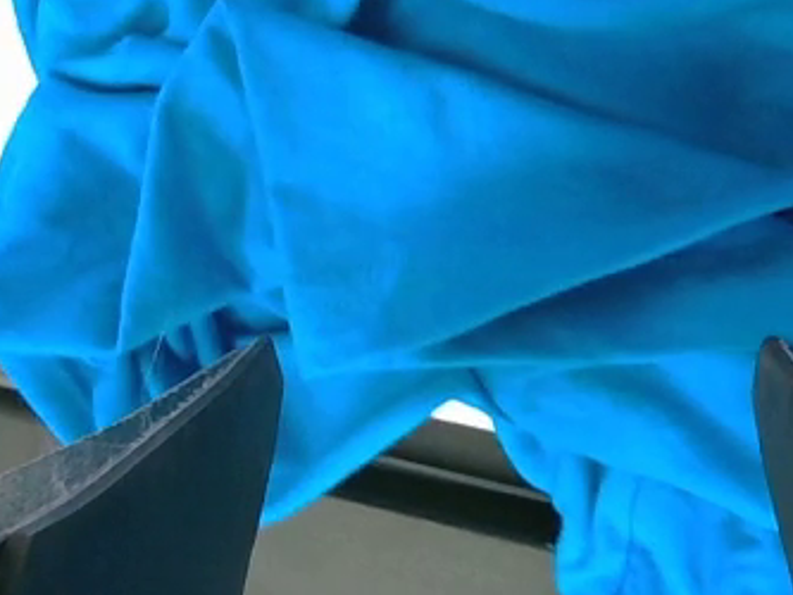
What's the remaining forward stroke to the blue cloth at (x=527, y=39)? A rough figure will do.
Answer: 56 millimeters
